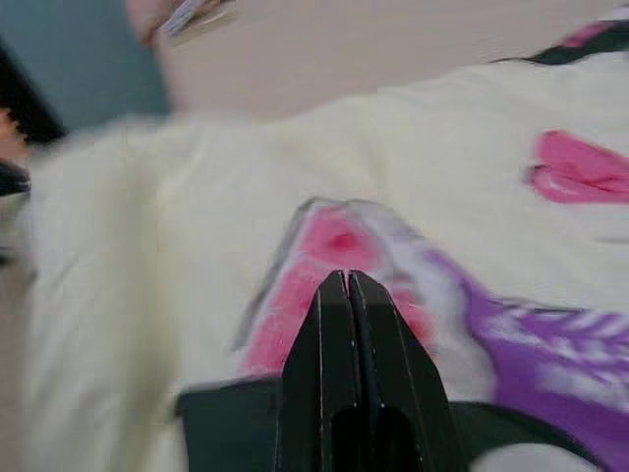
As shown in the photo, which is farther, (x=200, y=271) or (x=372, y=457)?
(x=200, y=271)

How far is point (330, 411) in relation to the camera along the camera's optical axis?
66 mm

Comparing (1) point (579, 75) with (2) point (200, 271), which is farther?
(1) point (579, 75)

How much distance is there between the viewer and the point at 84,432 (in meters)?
0.138

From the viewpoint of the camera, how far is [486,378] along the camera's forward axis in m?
0.123

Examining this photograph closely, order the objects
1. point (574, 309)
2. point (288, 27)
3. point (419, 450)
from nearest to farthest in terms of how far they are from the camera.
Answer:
1. point (419, 450)
2. point (574, 309)
3. point (288, 27)

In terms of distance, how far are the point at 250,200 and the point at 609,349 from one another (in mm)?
157

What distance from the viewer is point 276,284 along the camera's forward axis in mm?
153

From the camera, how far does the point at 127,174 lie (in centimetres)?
20.7

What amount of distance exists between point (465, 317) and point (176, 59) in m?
0.922

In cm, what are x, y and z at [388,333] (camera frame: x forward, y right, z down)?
(7.8, 1.4, 1.9)

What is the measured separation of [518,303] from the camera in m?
0.150

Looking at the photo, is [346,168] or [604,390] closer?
[604,390]

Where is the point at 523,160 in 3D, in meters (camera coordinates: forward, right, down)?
(0.238, 0.124, -0.044)

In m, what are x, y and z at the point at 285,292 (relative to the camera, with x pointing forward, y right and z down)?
(0.149, -0.011, 0.021)

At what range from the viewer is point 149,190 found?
21.0 cm

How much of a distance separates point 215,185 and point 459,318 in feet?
0.450

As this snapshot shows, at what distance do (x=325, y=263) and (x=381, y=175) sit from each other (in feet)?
0.365

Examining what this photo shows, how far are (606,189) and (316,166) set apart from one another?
15.6 cm

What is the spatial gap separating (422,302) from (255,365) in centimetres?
6.1

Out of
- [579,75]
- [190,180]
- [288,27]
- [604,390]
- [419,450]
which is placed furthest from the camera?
[288,27]

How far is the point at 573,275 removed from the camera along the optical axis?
0.566 feet

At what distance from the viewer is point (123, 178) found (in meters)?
0.205
